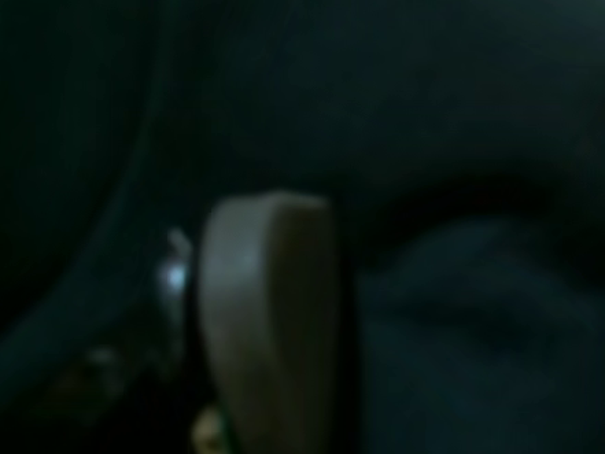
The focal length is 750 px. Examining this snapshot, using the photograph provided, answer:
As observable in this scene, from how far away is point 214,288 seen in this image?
85 millimetres

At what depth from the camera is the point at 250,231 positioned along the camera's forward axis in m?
0.088

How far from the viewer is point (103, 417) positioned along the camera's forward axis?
7.6 centimetres

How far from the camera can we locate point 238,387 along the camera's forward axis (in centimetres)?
8.6

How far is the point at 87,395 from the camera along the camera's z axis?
79 mm

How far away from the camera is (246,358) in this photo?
8.5 centimetres

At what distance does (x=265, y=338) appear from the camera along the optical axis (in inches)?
3.33
